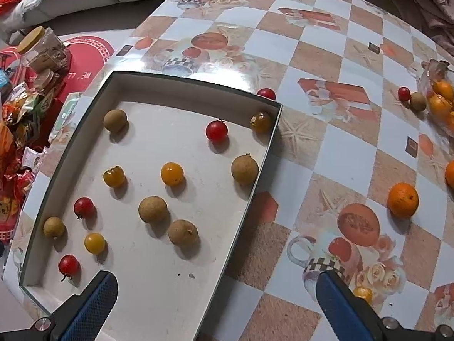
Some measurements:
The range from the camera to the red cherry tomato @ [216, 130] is 0.22 m.
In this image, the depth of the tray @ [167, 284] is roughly 0.21 m.
